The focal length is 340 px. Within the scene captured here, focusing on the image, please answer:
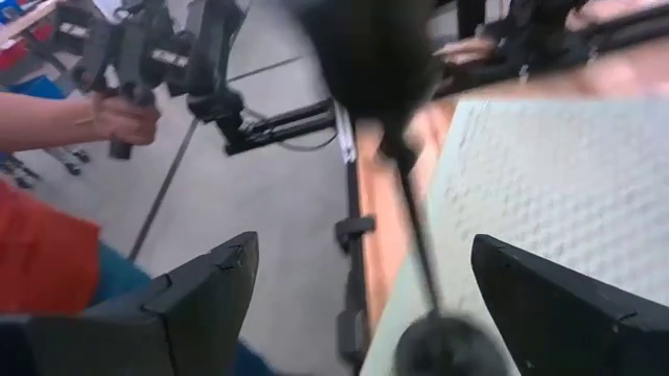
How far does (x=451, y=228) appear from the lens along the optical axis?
0.900 ft

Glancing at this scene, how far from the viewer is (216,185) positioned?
80.55 inches

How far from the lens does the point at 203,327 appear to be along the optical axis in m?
0.07

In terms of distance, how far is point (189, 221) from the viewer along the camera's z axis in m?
1.89

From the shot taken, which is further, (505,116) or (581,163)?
(505,116)

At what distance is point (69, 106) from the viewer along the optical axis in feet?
1.56

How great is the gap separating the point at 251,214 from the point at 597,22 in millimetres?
1556

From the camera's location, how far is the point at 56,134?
479 mm

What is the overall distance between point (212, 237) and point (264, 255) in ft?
1.18

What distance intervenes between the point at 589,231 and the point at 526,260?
20.5cm

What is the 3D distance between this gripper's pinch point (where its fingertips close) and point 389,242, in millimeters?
357

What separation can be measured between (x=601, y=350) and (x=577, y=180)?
0.838 feet

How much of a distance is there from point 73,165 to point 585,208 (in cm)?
339.9

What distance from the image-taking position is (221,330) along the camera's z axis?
8.0 centimetres

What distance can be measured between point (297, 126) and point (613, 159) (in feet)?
1.70

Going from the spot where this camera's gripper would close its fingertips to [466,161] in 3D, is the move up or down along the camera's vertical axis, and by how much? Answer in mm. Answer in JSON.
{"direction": "up", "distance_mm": 44}

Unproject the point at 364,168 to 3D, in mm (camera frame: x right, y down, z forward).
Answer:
(48, -34, 565)

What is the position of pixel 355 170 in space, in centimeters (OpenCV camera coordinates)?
(3.4, -3.1, 57.0)

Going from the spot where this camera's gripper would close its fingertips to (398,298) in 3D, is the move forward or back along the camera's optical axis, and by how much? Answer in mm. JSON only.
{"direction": "forward", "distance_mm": 139}

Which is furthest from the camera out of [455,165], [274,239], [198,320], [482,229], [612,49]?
[274,239]

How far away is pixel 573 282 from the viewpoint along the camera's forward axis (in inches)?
2.82

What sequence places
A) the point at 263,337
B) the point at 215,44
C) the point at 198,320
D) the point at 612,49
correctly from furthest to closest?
1. the point at 263,337
2. the point at 215,44
3. the point at 612,49
4. the point at 198,320

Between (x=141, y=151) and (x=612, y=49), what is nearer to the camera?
(x=612, y=49)

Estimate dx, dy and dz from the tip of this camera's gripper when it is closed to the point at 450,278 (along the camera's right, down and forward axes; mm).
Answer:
(73, 47, 138)

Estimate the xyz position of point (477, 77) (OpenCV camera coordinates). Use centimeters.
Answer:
(25.1, -19.7, 59.7)

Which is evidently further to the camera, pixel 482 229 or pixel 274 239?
pixel 274 239

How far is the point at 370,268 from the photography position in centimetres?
43.7
